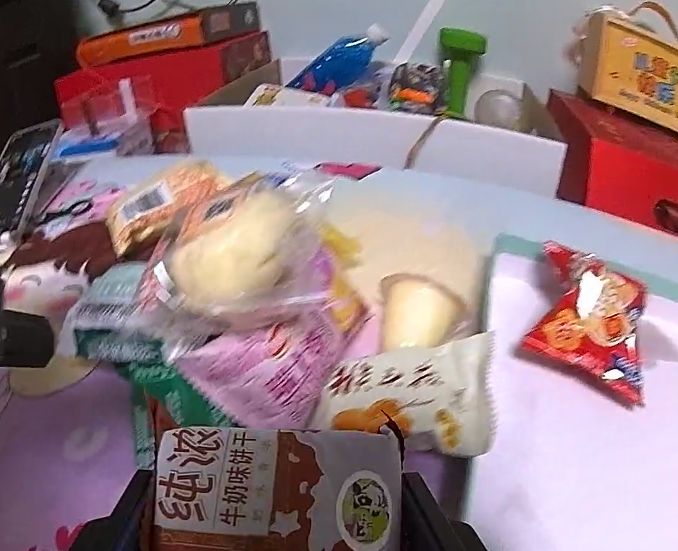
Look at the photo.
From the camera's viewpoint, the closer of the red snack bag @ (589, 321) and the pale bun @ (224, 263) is the pale bun.
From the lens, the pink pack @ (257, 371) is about 7 inches away.
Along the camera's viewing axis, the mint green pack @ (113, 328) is 7 inches out.
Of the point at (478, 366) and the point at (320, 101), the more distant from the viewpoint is the point at (320, 101).
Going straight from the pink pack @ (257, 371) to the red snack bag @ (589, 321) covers 6 inches.
